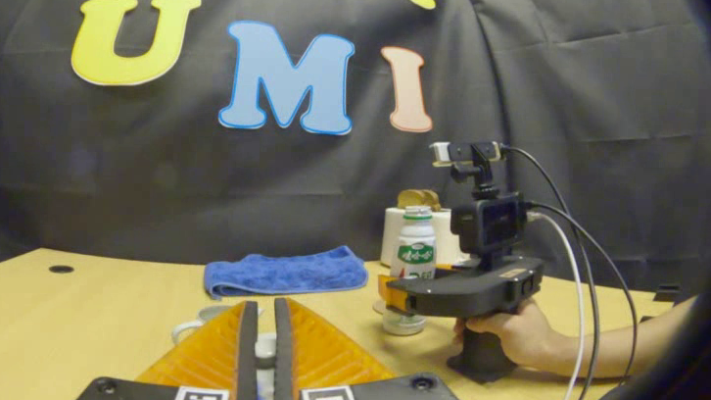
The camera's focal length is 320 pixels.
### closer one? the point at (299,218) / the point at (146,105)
the point at (146,105)

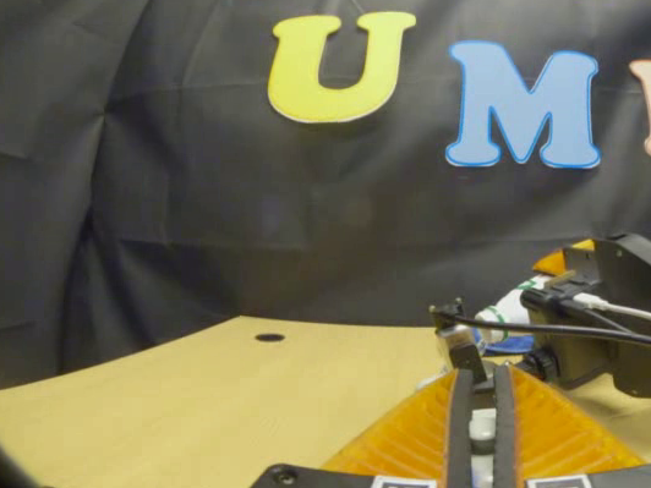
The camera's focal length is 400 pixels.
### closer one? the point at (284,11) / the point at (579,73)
the point at (579,73)

